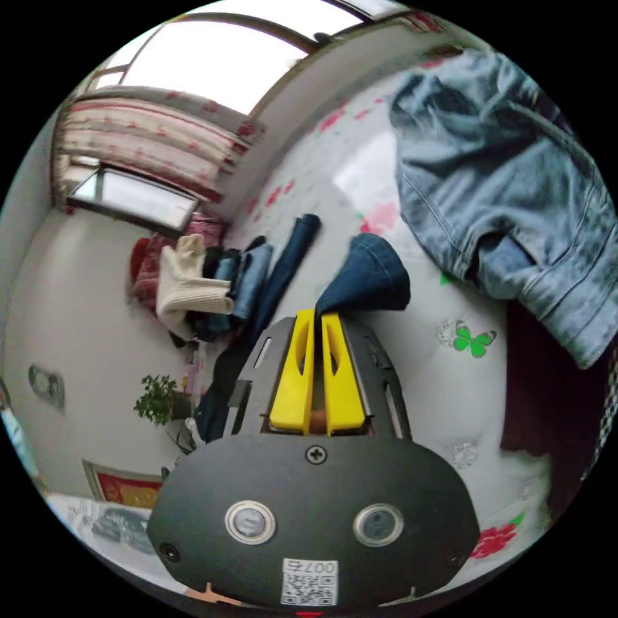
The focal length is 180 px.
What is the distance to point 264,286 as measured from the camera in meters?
0.56

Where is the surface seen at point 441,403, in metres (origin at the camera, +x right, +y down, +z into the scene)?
(0.154, 0.103, 0.169)

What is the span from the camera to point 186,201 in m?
1.37

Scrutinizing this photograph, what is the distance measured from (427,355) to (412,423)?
0.09 metres

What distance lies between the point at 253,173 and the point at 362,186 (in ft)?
4.45

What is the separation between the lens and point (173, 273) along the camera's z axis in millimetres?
434

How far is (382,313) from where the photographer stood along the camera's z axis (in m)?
0.26

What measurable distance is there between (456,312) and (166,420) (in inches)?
60.59

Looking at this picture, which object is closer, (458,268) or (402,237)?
(458,268)

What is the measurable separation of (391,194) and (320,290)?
248 mm

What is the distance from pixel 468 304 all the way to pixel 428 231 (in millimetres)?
113

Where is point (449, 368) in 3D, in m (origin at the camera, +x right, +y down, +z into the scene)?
(0.163, 0.061, 0.174)

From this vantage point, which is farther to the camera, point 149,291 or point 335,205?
point 149,291

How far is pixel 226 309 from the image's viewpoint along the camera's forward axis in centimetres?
43.0

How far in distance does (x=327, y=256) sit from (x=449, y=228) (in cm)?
26.1

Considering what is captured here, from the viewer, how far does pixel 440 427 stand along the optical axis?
160 mm

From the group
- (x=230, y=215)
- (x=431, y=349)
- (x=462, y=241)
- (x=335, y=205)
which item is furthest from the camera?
(x=230, y=215)

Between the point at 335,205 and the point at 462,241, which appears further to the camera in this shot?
the point at 335,205

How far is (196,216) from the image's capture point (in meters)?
1.37

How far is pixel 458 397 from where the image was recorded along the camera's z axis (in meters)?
0.16

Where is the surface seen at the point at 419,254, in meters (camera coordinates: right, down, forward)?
(0.161, -0.092, 0.236)

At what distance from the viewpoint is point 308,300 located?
40.3 centimetres

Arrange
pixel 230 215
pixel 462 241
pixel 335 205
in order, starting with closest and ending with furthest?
pixel 462 241
pixel 335 205
pixel 230 215
